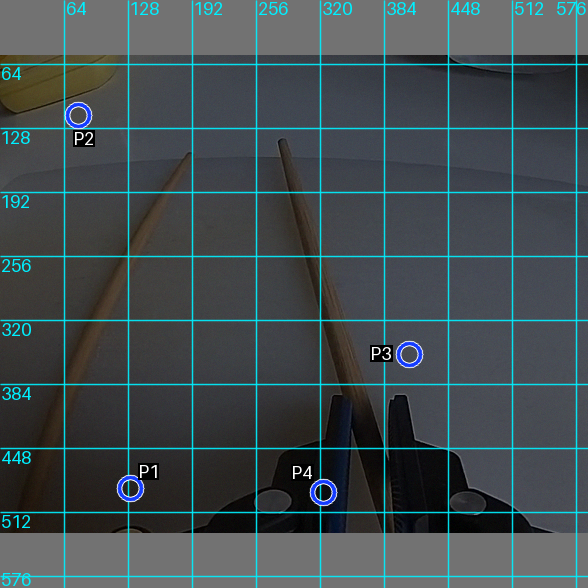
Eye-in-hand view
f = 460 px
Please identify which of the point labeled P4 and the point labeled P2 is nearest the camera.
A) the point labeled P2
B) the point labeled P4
B) the point labeled P4

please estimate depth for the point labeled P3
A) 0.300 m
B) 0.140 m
B) 0.140 m

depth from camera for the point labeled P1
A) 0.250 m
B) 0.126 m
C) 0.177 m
B) 0.126 m

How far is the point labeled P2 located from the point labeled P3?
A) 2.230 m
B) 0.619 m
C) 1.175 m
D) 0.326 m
D) 0.326 m

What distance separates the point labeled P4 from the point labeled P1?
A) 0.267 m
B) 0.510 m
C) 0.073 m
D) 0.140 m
C) 0.073 m

